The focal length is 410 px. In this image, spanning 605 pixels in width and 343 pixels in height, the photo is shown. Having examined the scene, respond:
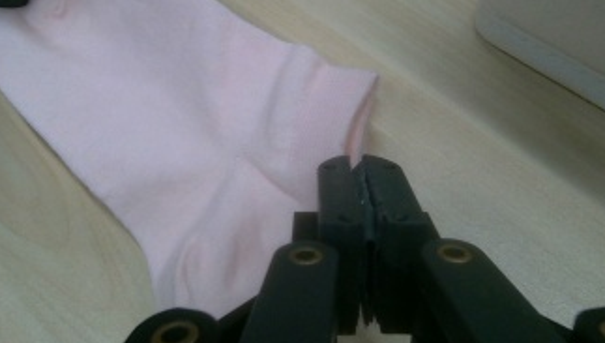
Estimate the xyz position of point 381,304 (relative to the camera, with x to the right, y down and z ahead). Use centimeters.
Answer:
(1.5, 2.5, 7.8)

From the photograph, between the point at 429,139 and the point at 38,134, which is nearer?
the point at 429,139

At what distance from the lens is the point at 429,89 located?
0.14 meters

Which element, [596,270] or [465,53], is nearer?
[596,270]

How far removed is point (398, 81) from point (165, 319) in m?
0.12

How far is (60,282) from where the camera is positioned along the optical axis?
0.466ft

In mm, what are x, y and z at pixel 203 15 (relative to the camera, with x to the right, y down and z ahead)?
(-41, -64, 166)

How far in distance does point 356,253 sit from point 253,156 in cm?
7.0

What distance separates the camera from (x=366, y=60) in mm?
153

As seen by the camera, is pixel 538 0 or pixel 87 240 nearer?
pixel 538 0

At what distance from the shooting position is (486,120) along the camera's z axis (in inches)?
5.34

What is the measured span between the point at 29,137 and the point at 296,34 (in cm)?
11.5

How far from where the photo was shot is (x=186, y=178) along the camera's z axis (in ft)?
0.45

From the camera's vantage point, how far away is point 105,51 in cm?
17.3

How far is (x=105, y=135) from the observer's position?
6.20 inches

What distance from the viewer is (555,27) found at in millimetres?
122

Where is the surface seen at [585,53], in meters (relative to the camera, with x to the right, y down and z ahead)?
(0.087, -0.036, 0.120)

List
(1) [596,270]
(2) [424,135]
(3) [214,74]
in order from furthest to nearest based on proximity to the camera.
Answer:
(3) [214,74] > (2) [424,135] > (1) [596,270]

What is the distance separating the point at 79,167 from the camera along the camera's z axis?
15.6 centimetres

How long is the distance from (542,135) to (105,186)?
0.15 m

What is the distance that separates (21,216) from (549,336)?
16.9cm

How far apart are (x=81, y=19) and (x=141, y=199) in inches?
3.68

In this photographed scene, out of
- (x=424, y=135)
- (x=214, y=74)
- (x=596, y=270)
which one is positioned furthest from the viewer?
(x=214, y=74)
